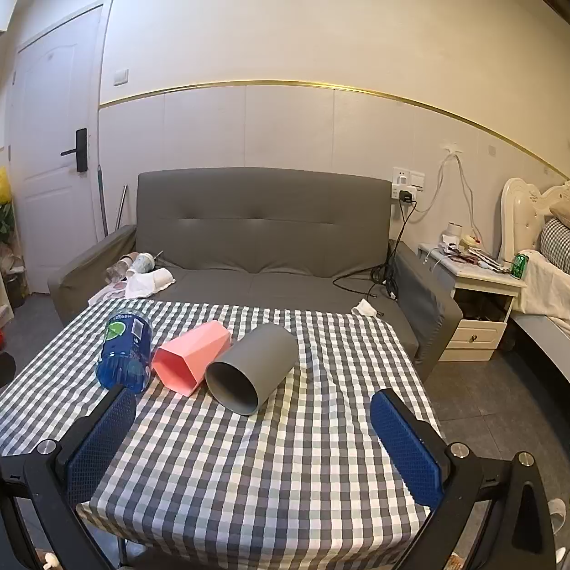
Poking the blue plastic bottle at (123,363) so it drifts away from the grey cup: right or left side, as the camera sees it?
right

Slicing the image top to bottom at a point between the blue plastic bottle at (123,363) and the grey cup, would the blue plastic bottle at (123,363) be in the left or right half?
left

